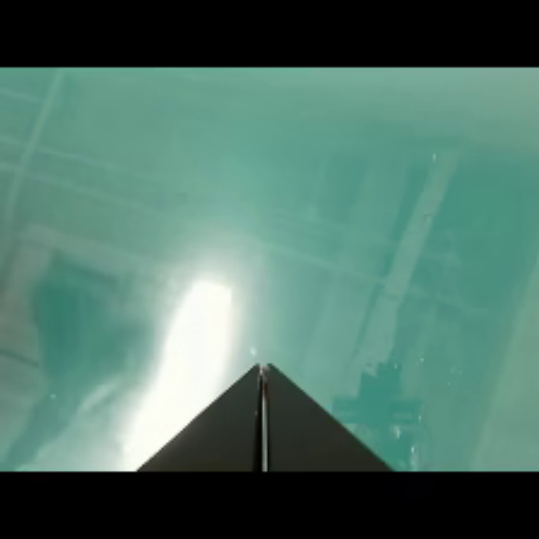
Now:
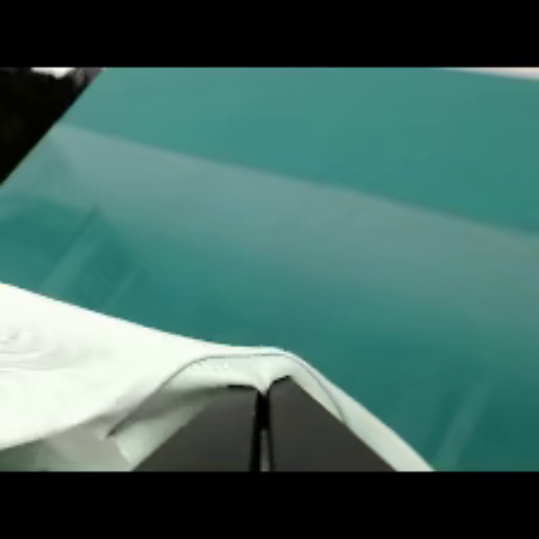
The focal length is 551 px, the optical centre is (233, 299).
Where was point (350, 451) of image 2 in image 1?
on the gripper
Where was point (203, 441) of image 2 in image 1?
on the gripper
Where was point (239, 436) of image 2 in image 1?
on the gripper
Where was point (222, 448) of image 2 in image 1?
on the gripper
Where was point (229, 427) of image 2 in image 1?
on the gripper
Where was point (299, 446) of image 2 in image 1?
on the gripper
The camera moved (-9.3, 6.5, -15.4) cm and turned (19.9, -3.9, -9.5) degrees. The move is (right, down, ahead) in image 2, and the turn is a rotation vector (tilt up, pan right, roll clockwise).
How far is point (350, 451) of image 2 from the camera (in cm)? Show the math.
Match in image 1: it moves with the camera, so can't triangulate
Estimated depth ≈ 11.0 cm
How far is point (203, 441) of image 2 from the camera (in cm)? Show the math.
Match in image 1: it moves with the camera, so can't triangulate
Estimated depth ≈ 11.5 cm
